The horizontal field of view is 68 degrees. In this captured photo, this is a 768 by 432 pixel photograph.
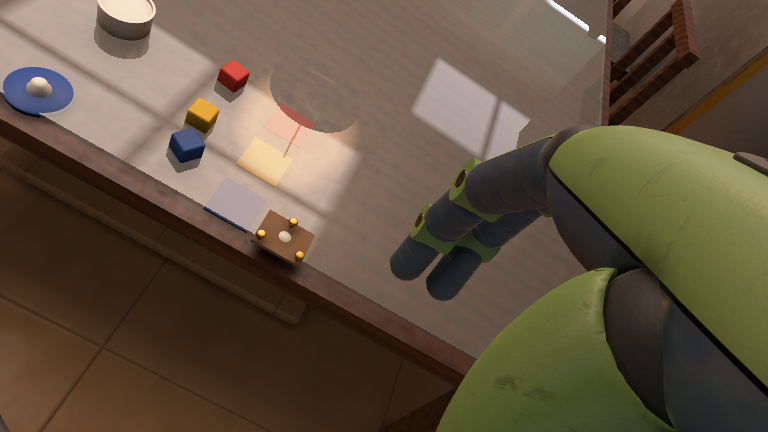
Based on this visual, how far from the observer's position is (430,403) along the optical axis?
1.60 m

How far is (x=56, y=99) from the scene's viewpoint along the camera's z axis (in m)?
1.03

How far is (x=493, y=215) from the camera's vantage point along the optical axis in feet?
0.60

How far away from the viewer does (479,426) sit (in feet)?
0.28

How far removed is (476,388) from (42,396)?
5.454ft

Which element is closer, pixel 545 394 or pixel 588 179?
pixel 545 394

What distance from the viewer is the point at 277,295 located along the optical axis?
182.4 cm

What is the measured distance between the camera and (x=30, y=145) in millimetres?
1006

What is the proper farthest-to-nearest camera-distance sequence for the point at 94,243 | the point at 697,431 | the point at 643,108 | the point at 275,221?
1. the point at 643,108
2. the point at 94,243
3. the point at 275,221
4. the point at 697,431

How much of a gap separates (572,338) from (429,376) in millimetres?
1980

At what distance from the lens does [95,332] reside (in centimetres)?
157.0

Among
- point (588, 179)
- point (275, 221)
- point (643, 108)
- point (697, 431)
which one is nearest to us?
point (697, 431)

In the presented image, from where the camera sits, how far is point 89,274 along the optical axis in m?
1.65

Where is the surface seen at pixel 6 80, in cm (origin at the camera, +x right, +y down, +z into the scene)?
(-66.5, -23.9, 100.4)

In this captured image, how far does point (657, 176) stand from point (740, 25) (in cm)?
266.2

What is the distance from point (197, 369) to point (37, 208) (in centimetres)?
67.2

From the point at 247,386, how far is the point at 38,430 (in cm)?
52.7

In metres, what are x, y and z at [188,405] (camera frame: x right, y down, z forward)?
(-0.541, 0.525, 1.578)

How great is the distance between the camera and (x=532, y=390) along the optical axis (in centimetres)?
7.9

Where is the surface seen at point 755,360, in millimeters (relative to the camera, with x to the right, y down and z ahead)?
(37, 14, 57)

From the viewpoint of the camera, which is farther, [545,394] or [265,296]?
[265,296]

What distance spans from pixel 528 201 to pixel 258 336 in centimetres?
172.7

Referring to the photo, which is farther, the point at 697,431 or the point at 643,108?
the point at 643,108
